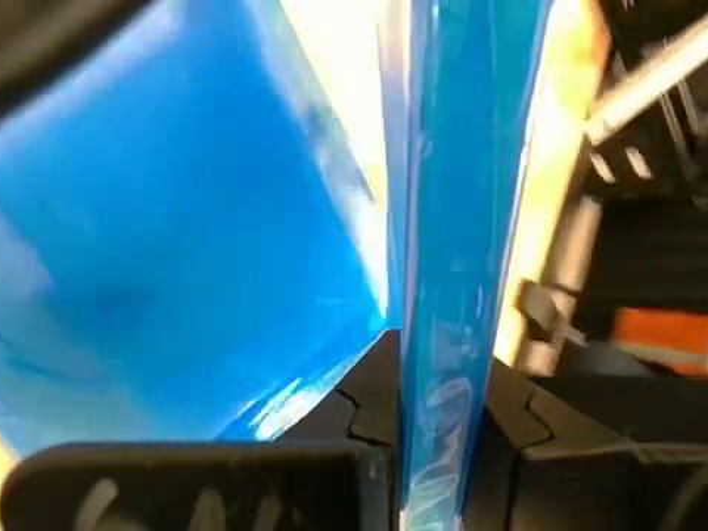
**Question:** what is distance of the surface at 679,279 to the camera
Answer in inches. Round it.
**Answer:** 65 inches, roughly.

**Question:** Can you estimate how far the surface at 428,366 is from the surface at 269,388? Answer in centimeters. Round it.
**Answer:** Somewhere around 16 centimeters.

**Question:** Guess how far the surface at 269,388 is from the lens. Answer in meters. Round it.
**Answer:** About 0.21 meters from the camera.

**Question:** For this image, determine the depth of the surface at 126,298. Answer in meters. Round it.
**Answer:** Depth: 0.17 meters.

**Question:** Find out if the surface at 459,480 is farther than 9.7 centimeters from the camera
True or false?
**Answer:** False.

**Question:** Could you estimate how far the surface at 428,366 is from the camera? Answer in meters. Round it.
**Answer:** I'd estimate 0.06 meters.

